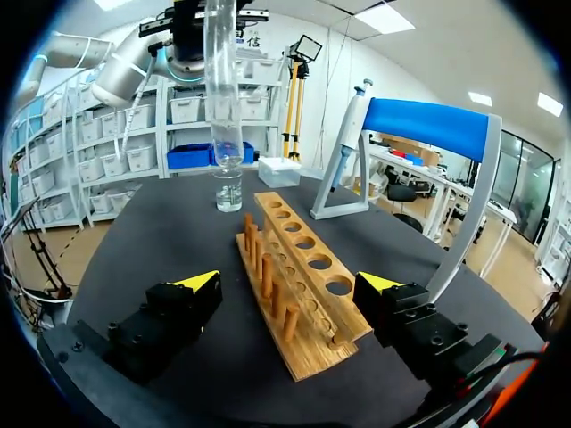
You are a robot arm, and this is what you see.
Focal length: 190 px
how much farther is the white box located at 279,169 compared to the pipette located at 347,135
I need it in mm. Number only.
239

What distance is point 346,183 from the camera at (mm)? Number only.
3004

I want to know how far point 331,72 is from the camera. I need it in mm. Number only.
2162

